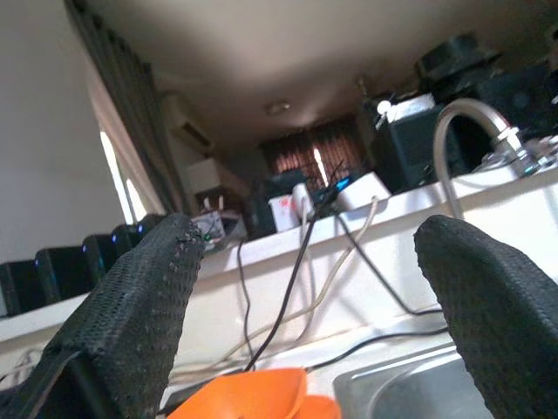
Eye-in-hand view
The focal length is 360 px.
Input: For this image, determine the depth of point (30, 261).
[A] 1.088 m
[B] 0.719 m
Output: B
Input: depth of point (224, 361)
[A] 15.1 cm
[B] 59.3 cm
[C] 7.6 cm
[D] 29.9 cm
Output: B
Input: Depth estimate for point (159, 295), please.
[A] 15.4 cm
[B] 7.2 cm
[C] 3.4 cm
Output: B
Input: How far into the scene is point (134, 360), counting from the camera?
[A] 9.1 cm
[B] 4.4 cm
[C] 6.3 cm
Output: C
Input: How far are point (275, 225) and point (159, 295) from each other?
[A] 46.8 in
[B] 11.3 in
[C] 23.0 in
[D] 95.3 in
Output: C
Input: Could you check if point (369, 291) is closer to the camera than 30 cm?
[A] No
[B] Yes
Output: A
